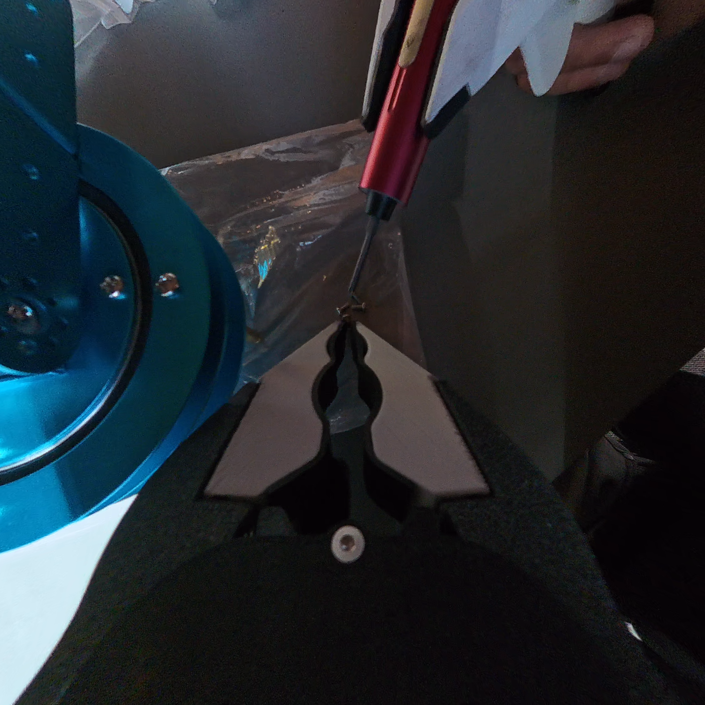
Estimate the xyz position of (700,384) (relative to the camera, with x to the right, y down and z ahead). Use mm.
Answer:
(286, 27, 243)

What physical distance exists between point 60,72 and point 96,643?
0.135 m

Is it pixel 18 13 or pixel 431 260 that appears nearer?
pixel 18 13

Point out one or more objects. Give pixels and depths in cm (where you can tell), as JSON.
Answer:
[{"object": "dark mat", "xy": [534, 267], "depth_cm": 16.1}, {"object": "clear plastic sheet", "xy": [305, 228]}, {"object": "blue metal turntable assembly", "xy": [114, 324], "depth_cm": 7.9}, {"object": "white tabletop", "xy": [38, 572], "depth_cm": 13.8}, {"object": "screwdriver", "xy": [397, 145], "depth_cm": 9.9}]

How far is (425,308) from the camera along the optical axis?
0.518ft

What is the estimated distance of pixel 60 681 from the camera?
4.1 centimetres

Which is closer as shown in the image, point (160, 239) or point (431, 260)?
point (160, 239)

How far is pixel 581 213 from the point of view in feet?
0.544

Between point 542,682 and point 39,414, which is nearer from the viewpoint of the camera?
point 542,682

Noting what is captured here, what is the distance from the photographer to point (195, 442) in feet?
0.245

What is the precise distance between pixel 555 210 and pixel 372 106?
0.404 feet

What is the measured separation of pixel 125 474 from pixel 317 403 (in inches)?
1.99

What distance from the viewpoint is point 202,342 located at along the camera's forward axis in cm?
7.9

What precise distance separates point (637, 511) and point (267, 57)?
1.334 feet

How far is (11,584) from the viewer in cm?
13.7

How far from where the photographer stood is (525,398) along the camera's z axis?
152mm

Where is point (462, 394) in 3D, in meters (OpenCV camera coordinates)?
(0.057, 0.022, 0.152)

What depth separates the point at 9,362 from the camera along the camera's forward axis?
59 mm
